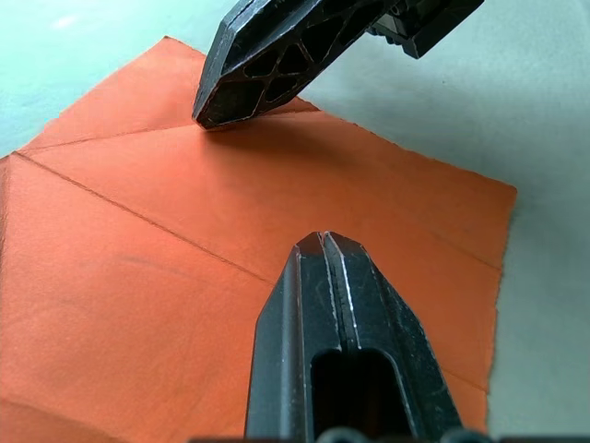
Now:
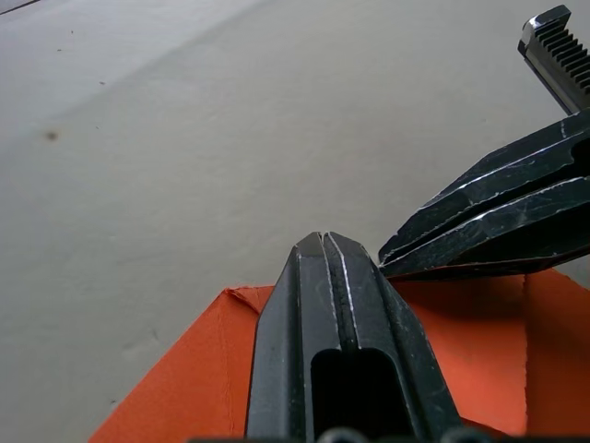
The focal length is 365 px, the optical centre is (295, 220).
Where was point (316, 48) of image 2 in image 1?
out of view
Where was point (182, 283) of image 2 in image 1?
out of view
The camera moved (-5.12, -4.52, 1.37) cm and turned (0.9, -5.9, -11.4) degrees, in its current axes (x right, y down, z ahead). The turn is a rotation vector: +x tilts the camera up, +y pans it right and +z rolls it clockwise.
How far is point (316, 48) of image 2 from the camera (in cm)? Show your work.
In image 1: out of view, so can't triangulate
Depth ~ 15.3 cm
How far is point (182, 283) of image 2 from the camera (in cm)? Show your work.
In image 1: out of view, so can't triangulate
Depth ~ 9.2 cm
